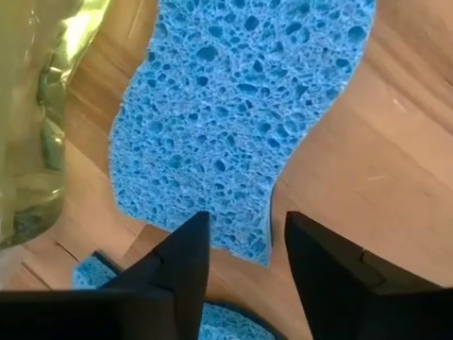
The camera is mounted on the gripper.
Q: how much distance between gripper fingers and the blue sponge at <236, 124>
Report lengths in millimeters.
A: 36 millimeters
